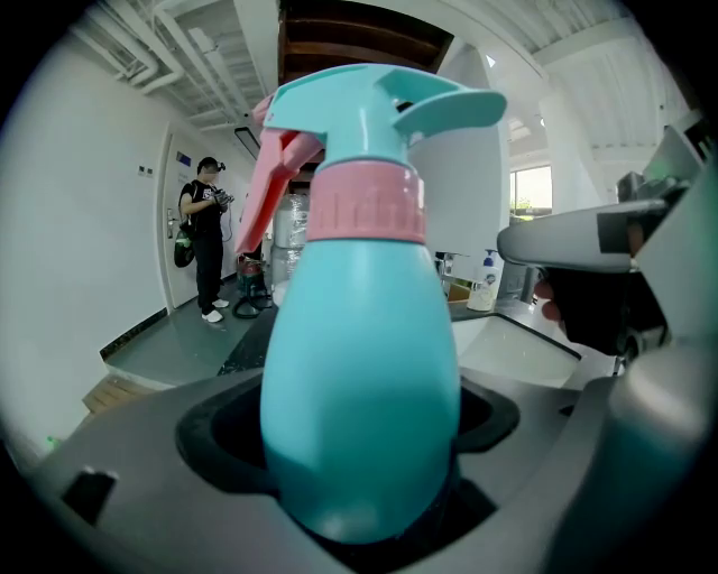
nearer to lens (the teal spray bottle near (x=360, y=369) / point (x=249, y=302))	The teal spray bottle near (x=360, y=369)
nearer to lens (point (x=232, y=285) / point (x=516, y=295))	Point (x=516, y=295)
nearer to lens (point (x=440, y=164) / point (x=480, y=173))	Point (x=480, y=173)
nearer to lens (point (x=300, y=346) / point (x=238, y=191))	Point (x=300, y=346)
